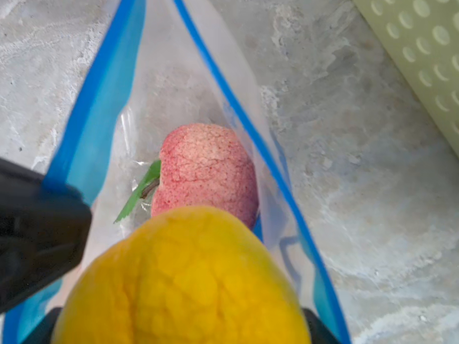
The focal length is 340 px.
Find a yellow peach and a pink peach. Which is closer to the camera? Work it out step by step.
Yellow peach: pixel (182, 318), depth ≈ 6.5 cm
Pink peach: pixel (208, 168), depth ≈ 16.5 cm
Compare the depths: 6.5 < 16.5
Closer to the camera: yellow peach
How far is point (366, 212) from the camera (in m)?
0.208
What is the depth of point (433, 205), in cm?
20.3
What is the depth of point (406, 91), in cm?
20.8
